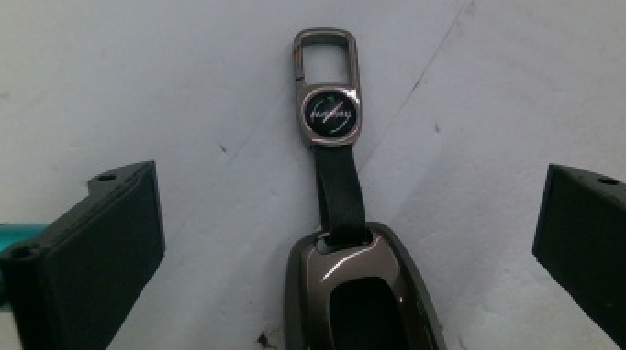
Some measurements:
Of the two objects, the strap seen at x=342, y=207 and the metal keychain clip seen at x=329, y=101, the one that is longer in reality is the metal keychain clip.
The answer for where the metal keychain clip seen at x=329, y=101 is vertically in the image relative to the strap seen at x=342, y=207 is up.
